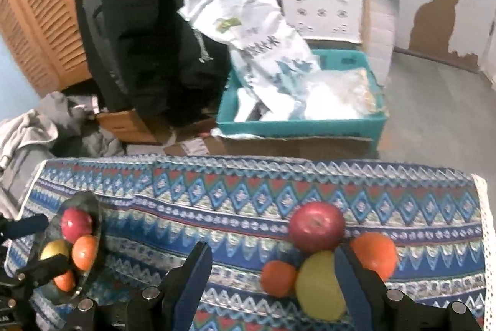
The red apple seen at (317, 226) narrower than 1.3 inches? No.
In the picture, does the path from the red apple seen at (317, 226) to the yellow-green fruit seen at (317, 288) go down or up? Down.
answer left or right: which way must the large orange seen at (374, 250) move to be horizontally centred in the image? Left.
